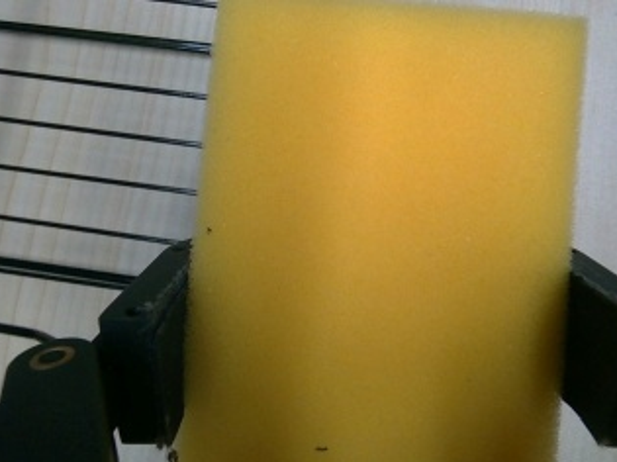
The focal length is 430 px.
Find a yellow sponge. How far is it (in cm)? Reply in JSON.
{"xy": [382, 237], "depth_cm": 7.0}
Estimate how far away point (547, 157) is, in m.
0.073
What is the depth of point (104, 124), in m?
0.186
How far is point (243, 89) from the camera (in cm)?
7.0
